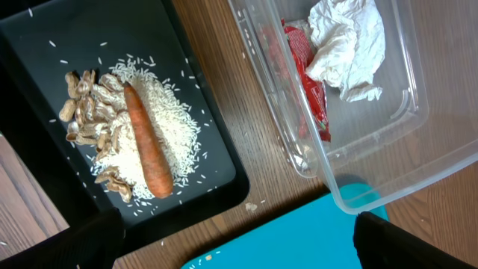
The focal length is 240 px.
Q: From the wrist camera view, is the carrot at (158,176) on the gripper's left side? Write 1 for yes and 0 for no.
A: 1
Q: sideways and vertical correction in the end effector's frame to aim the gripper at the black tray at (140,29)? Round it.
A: Left by 10 cm, up by 6 cm.
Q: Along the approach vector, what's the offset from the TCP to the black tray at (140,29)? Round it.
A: About 20 cm.
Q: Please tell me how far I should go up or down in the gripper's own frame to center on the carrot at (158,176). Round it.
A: Down by 8 cm.
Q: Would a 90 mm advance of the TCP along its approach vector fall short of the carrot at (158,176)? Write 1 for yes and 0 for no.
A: 1
